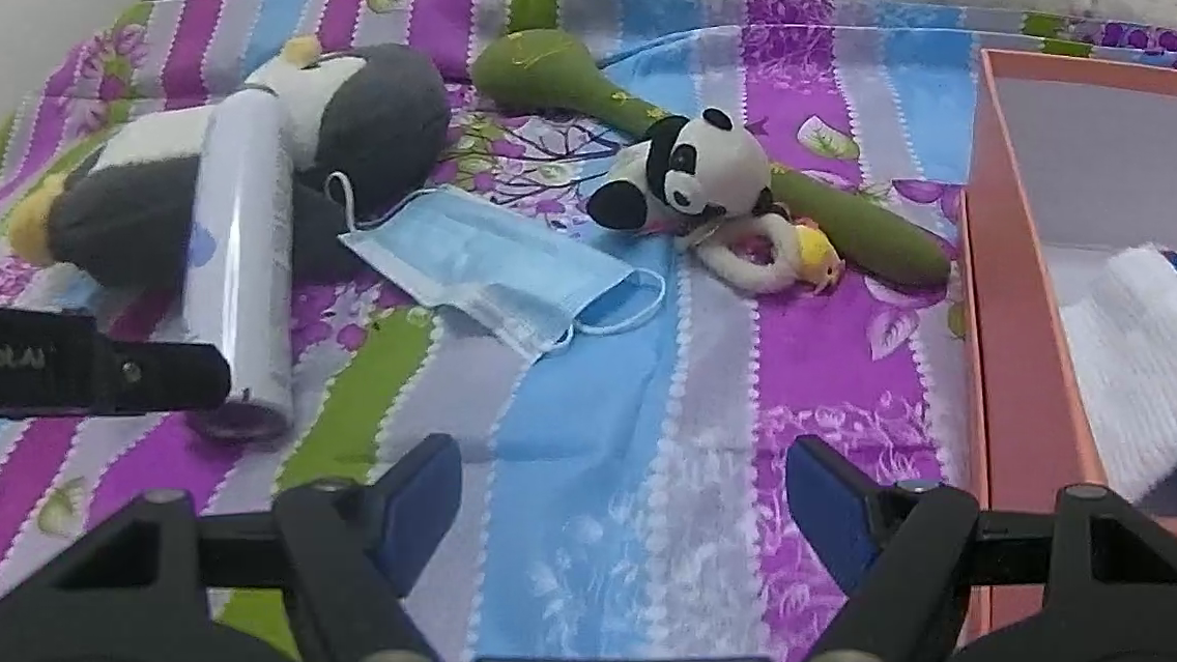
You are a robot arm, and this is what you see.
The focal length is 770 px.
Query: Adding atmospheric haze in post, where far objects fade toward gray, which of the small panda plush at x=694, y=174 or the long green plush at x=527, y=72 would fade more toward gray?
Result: the long green plush
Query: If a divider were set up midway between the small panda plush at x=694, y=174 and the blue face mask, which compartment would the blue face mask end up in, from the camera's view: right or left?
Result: left
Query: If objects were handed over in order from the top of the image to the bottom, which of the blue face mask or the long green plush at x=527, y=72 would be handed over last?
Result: the blue face mask
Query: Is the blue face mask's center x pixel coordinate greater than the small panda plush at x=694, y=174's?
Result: no
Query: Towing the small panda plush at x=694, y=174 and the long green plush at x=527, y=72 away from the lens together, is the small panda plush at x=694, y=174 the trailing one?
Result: yes
